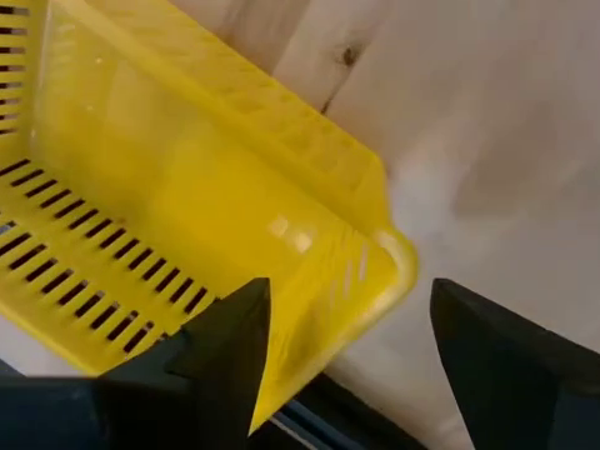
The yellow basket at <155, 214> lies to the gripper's left.
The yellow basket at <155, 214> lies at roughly 17cm from the camera.
